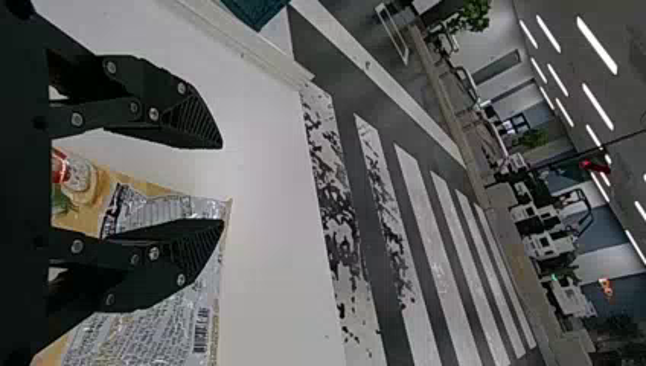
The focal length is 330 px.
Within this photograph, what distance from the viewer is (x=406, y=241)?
2676 millimetres

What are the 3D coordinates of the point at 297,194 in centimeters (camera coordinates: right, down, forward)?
(-4.7, 2.0, 51.9)

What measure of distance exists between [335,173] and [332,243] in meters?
0.537

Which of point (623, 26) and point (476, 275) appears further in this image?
point (623, 26)

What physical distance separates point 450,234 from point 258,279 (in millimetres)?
3663

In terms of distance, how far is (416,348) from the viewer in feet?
6.958

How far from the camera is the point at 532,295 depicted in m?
5.735

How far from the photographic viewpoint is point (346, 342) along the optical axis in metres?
1.611

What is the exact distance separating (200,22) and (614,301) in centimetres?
1369.1

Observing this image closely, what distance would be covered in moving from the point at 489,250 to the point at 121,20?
5515 mm

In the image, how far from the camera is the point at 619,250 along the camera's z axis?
1036.5 centimetres

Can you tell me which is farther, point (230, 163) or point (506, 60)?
point (506, 60)

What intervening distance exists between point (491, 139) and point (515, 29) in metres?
3.046

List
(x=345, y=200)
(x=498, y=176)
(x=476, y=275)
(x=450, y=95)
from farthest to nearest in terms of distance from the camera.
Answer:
1. (x=450, y=95)
2. (x=498, y=176)
3. (x=476, y=275)
4. (x=345, y=200)

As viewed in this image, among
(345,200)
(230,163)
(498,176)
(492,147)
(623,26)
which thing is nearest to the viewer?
(230,163)

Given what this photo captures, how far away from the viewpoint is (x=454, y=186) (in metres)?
4.862

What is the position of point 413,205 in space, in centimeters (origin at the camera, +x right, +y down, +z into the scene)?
(81.7, 22.5, 316.8)

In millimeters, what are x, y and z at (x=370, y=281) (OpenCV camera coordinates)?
(261, 610, 2020)

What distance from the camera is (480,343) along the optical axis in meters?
3.069

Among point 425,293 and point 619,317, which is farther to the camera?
point 619,317

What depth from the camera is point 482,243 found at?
15.798 feet

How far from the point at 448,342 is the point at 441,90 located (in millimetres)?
5782

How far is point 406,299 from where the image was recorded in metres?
2.279
